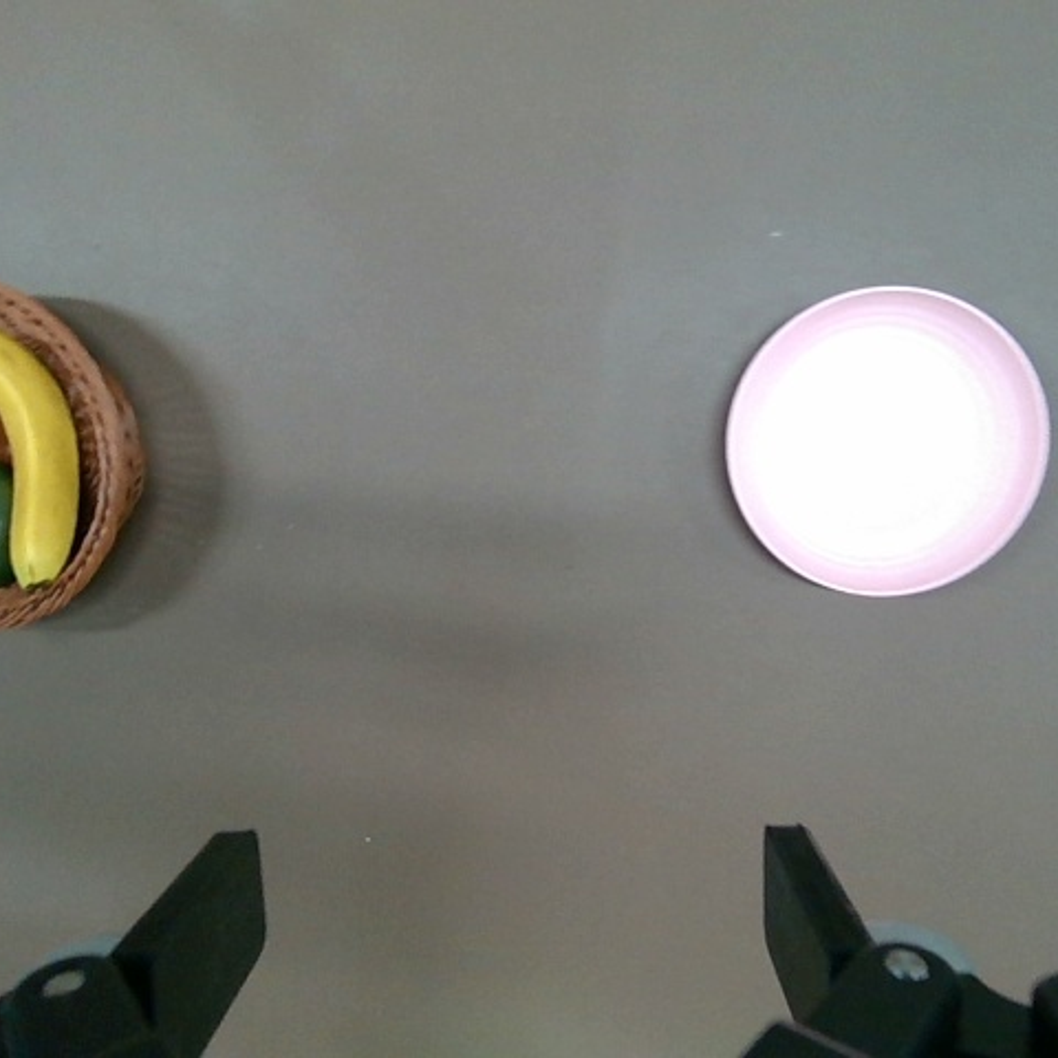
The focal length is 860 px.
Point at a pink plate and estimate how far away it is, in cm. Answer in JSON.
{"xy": [889, 417], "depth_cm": 55.1}
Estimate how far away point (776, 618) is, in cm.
58.6
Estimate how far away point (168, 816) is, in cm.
67.1
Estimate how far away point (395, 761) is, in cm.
63.9
